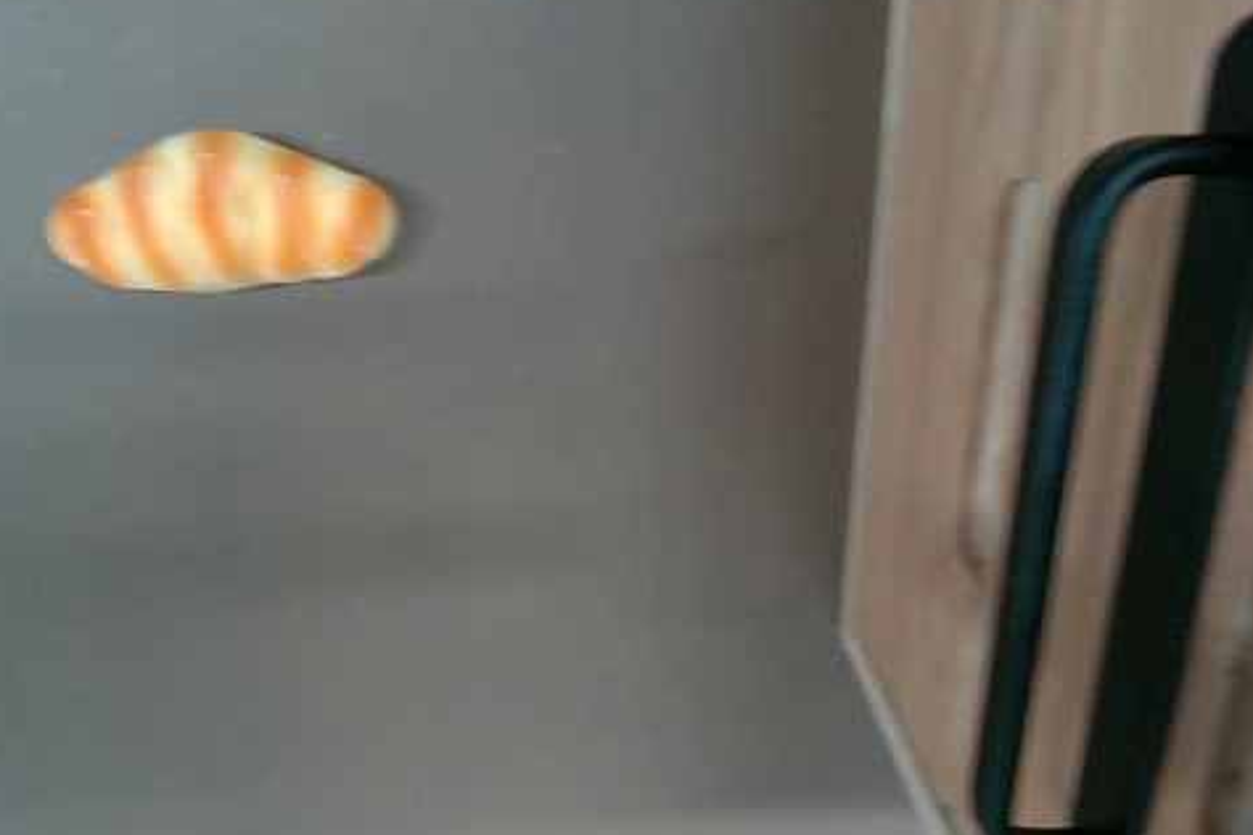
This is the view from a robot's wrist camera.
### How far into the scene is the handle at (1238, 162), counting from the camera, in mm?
Roughly 185 mm from the viewpoint.

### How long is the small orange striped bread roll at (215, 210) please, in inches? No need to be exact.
5 in, roughly.

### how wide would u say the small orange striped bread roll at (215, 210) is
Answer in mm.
I'd say 62 mm.

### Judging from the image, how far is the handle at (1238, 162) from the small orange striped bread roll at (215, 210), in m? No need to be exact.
It's about 0.36 m.

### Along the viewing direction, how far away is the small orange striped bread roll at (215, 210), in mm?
403 mm.

